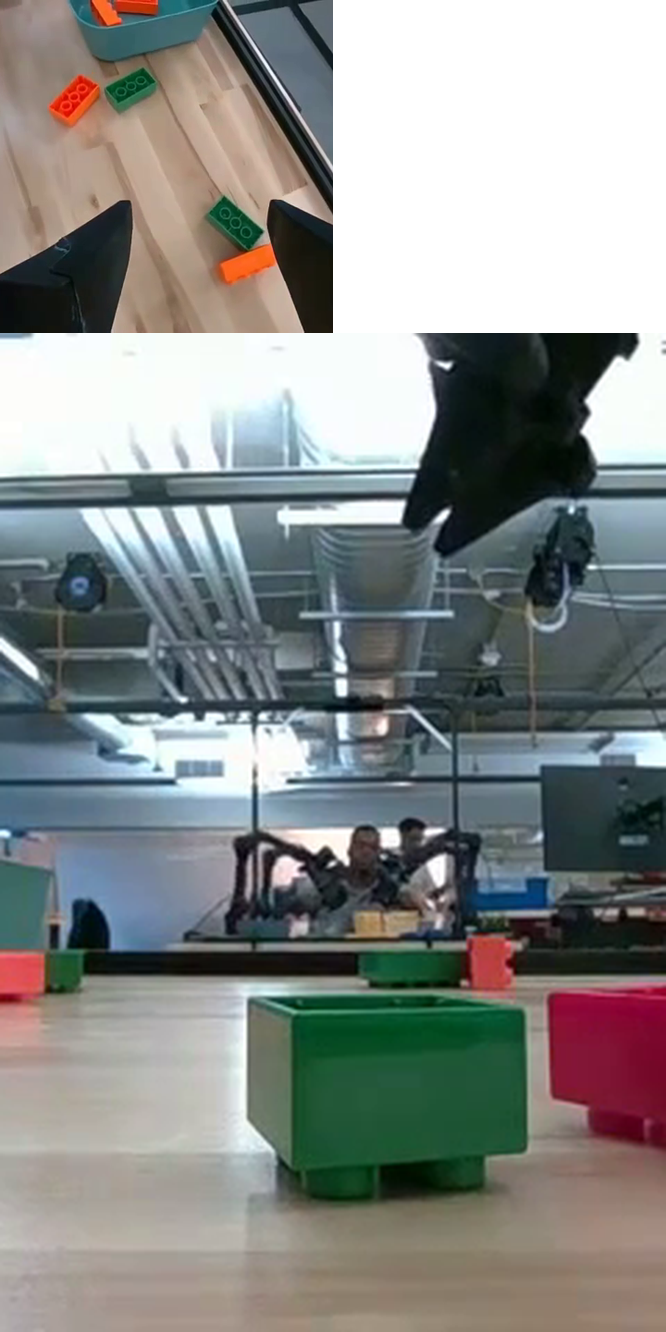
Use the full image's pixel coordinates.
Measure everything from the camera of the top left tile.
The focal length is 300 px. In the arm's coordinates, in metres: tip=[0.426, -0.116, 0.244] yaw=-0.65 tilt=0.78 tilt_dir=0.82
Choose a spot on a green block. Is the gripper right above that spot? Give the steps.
Green block: pixel (234, 222)
Spot straight below the gripper: (166, 271)
Offset right in the image ≈ 0.078 m
Offset up in the image ≈ 0.054 m
Image right, in the arm's axes = (cos(yaw), sin(yaw)) = (cos(-0.65), sin(-0.65)) = (0.796, -0.605)
Image up, in the arm's axes = (-sin(yaw), cos(yaw)) = (0.605, 0.796)
Move = offset right × image right + offset up × image up = 0.078 × (0.796, -0.605) + 0.054 × (0.605, 0.796) = (0.095, -0.004) m
Goal = tip + move = (0.426, -0.116) + (0.095, -0.004) = (0.521, -0.120) m
Length of the move = √(0.095² + (-0.004)²) = 0.095 m
Lined up (within 0.02 m)? 0.095 ≥ 0.02, so no
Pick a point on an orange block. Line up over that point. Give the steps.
Orange block: pixel (247, 263)
Spot straight below the gripper: (166, 271)
Offset right in the image ≈ 0.084 m
Offset up in the image ≈ 0.006 m
Image right, in the arm's axes = (cos(yaw), sin(yaw)) = (cos(-0.65), sin(-0.65)) = (0.796, -0.605)
Image up, in the arm's axes = (-sin(yaw), cos(yaw)) = (0.605, 0.796)
Move = offset right × image right + offset up × image up = 0.084 × (0.796, -0.605) + 0.006 × (0.605, 0.796) = (0.070, -0.046) m
Goal = tip + move = (0.426, -0.116) + (0.070, -0.046) = (0.496, -0.162) m
Length of the move = √(0.070² + (-0.046)²) = 0.084 m
Lined up to begin with (within 0.02 m)? 0.084 ≥ 0.02, so no
